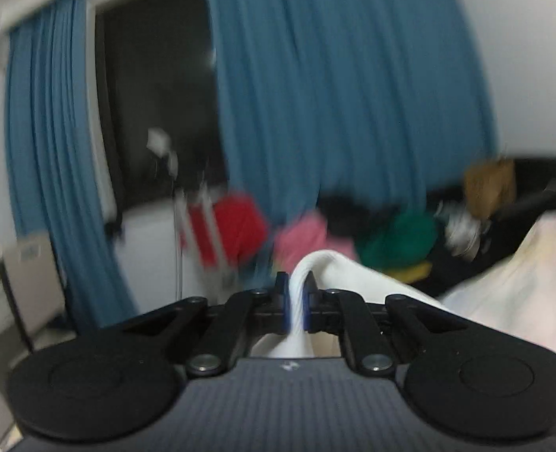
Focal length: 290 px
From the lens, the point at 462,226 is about 3.6 ft away.
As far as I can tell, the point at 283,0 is 4.1 ft from the camera.
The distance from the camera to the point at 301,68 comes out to 4.4 ft.
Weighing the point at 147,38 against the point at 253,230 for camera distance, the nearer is the point at 253,230.
